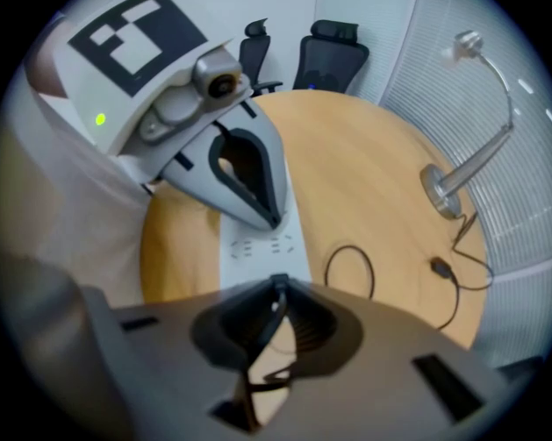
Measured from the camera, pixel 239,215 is 104 millimeters away.
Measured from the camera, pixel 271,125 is 97 millimeters away.
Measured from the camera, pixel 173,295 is 150 millimeters away.
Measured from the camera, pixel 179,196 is 208 millimeters away.
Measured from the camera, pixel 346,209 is 183 millimeters away.
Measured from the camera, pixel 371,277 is 146 millimeters away.
